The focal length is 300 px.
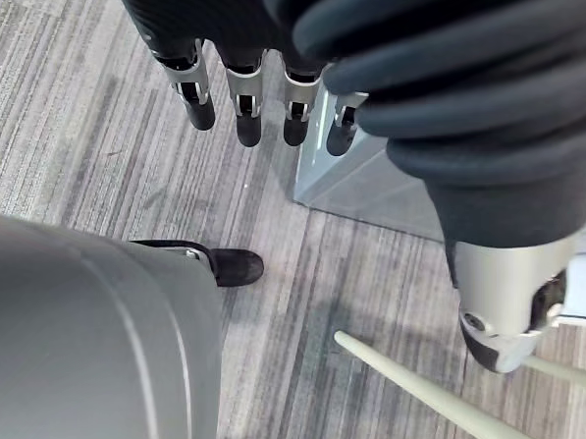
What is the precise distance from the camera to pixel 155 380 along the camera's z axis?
0.123 m

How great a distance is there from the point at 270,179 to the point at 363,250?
23.5 centimetres

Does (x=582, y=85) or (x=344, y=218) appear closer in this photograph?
(x=582, y=85)

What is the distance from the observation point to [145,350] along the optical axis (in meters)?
0.124

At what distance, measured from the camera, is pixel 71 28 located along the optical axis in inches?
22.12

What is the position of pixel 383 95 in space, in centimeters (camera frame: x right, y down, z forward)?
(2.7, -3.6, 8.7)

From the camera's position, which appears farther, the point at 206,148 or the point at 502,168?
the point at 206,148

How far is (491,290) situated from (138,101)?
2.011ft

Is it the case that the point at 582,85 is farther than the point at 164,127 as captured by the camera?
No

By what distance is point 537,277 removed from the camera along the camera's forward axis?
107 millimetres

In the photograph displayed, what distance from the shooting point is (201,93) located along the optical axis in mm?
156

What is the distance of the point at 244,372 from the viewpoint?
1.745ft

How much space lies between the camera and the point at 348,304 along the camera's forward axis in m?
0.578

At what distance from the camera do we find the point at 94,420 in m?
0.099

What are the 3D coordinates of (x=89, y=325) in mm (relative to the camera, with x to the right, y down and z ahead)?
(-72, 38, 110)

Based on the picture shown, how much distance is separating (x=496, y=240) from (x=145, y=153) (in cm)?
56.5

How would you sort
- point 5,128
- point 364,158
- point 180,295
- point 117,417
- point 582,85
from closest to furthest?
point 582,85 < point 117,417 < point 180,295 < point 364,158 < point 5,128

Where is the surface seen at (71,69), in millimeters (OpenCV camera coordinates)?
(-391, -265, 551)

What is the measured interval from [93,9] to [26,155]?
0.296m

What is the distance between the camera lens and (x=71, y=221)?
512 mm

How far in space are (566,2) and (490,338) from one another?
132 mm

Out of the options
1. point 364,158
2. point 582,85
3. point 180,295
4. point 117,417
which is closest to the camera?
point 582,85

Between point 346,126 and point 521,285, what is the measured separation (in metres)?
0.120
